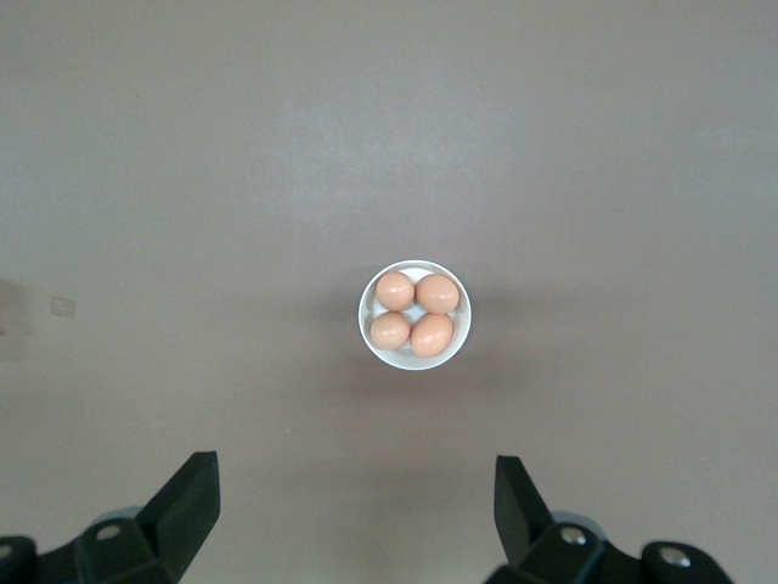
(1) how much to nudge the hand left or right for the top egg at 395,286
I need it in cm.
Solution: Right by 1.8 cm.
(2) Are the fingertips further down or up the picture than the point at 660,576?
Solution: Up.
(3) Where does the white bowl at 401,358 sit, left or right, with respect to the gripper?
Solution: Right.
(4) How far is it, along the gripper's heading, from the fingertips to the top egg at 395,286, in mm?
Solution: 333 mm.
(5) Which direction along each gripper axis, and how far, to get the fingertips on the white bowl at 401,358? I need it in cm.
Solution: Right by 2.5 cm / down by 5.1 cm / forward by 34.7 cm.
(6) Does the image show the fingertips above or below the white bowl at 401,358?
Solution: Below.
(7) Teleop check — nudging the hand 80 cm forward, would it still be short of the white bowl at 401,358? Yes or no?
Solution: No.
